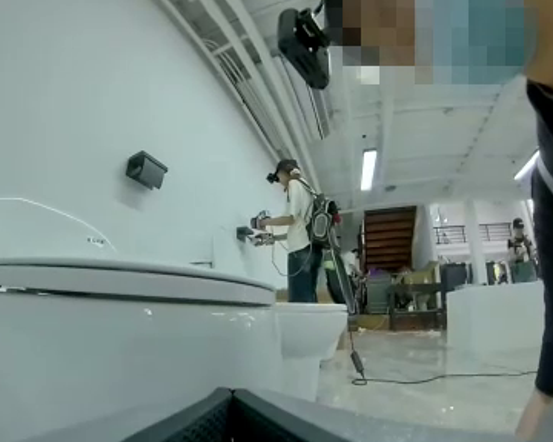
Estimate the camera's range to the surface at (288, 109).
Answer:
2.65 metres
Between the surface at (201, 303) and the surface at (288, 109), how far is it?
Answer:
2.84 metres
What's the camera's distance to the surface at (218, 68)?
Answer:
2.04 metres
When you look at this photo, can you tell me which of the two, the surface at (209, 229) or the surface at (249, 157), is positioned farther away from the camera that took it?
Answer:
The surface at (249, 157)
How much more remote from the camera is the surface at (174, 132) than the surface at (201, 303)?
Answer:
1.25 metres
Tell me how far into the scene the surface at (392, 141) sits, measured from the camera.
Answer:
3.69 metres
